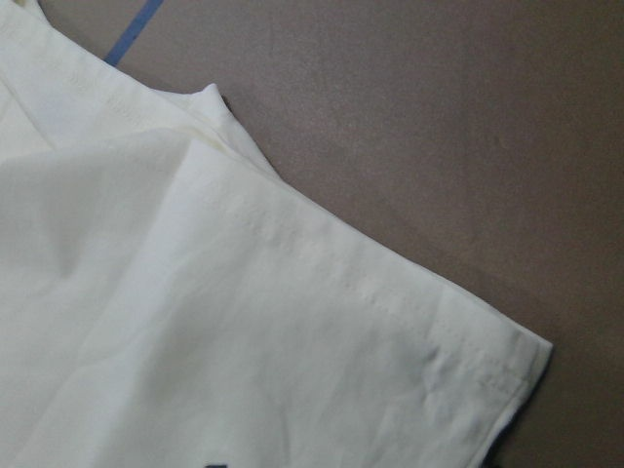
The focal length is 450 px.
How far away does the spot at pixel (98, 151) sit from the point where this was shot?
Around 7.8in.
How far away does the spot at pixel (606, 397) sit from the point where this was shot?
Around 5.5in.
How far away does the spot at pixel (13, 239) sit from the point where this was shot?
Around 8.6in.
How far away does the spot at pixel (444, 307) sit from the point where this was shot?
Around 6.1in.
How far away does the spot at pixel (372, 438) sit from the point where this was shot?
Around 6.0in.
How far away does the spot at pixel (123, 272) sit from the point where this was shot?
Around 7.9in.
